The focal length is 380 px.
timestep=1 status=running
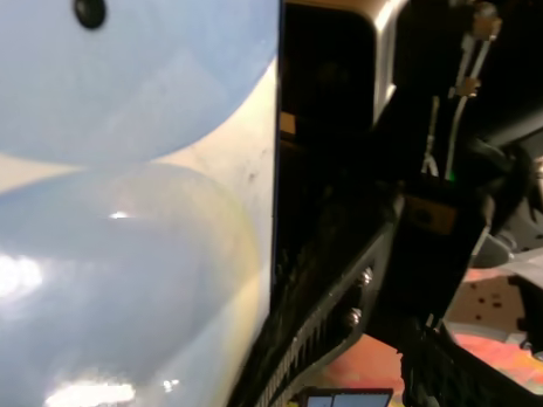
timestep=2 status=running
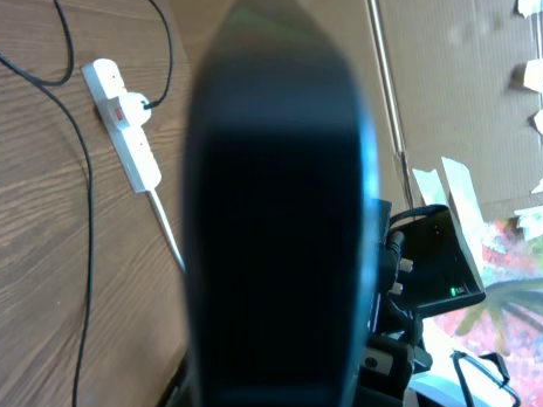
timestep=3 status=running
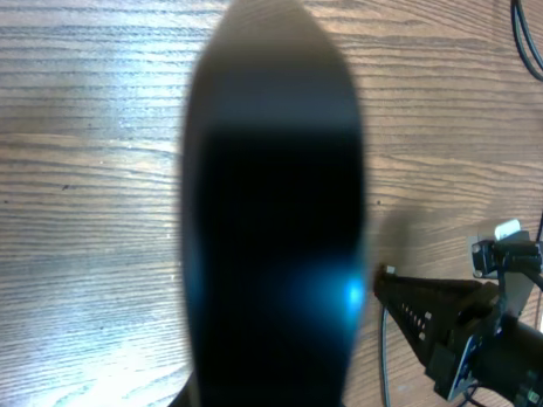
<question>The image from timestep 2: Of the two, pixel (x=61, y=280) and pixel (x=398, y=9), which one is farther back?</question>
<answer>Pixel (x=398, y=9).</answer>
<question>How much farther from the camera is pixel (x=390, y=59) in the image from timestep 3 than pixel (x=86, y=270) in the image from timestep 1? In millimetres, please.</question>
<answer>272 mm.</answer>
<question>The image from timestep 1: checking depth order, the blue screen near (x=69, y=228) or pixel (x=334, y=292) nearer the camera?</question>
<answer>The blue screen near (x=69, y=228).</answer>
